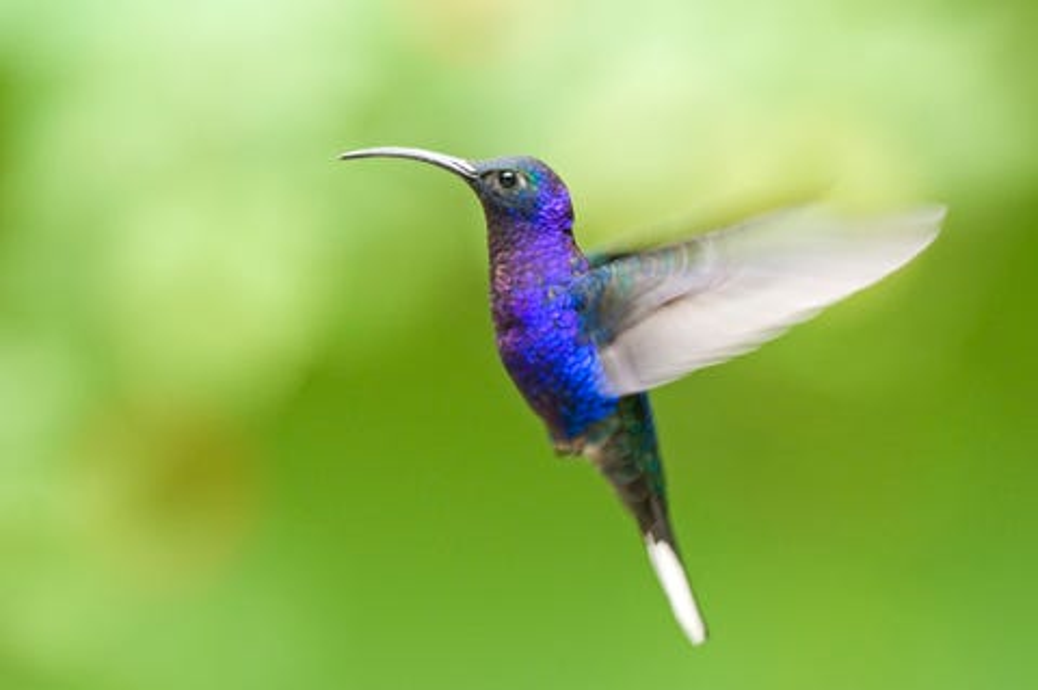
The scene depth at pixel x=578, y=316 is 0.552 metres.
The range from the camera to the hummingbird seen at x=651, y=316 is 0.558 metres.
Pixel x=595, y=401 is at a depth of 0.571 metres.
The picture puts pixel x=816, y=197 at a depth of 0.524 metres.
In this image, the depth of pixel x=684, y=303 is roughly 0.553 metres.
